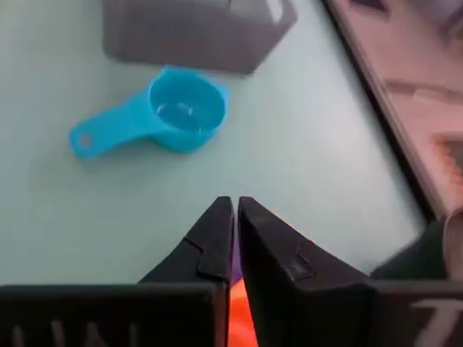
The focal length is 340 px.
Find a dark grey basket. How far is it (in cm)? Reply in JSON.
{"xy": [190, 14], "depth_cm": 30.1}
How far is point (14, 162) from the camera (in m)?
0.26
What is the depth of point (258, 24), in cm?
32.3
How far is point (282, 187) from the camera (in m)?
0.33
